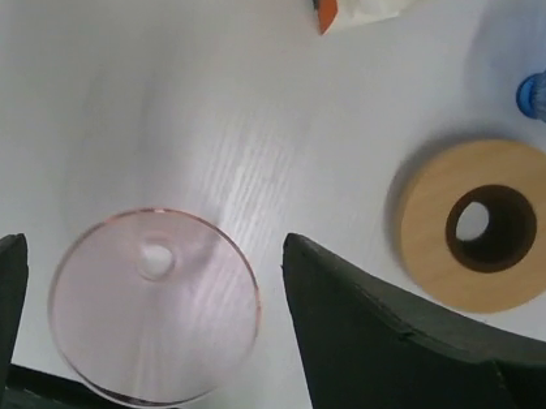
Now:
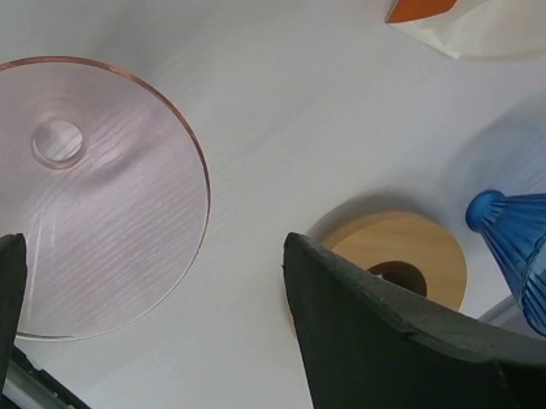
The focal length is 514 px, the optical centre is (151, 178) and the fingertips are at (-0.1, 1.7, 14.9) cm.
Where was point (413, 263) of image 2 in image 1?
[491, 182]
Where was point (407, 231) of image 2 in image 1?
[462, 161]
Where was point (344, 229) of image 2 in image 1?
[405, 193]
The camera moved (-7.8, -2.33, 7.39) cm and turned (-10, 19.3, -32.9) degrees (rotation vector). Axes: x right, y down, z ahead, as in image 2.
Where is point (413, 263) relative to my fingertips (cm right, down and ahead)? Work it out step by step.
Match in image 1: (491, 182)
Lens distortion: small
Without the rotation = (491, 182) rotated by (10, -19.3, 32.9) degrees = (262, 215)
Shift in x = 262 - 413 = -151 px
Pixels from centre = 262 - 151 = 111 px
Depth = (focal length · move right - pixels from centre · move ahead) / shift = (514 · (-7.8) - 111 · 7.39) / (-151) = (-4009.2 - 820.29) / (-151) = -4829.49 / (-151) = 32.0 cm
Right of the camera ≈ 16.6 cm
Down from the camera ≈ 5.4 cm
From the fingertips = (right, down, depth) - fingertips = (16.6, 5.4, 32.0) - (-0.1, 1.7, 14.9) = (16.7, 3.7, 17.1) cm
Between the fingers? no
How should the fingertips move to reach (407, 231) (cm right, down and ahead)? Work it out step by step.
Match in image 1: (462, 161)
Lens distortion: small
Without the rotation = (462, 161) rotated by (10, -19.3, 32.9) degrees = (255, 188)
Shift in x = 255 - 407 = -152 px
Pixels from centre = 255 - 151 = 104 px
Depth = (focal length · move right - pixels from centre · move ahead) / shift = (514 · (-7.8) - 104 · 7.39) / (-152) = (-4009.2 - 768.56) / (-152) = -4777.76 / (-152) = 31.4 cm
Right of the camera ≈ 15.9 cm
Down from the camera ≈ 3.3 cm
From the fingertips = (right, down, depth) - fingertips = (15.9, 3.3, 31.4) - (-0.1, 1.7, 14.9) = (16.0, 1.6, 16.5) cm
Between the fingers? no
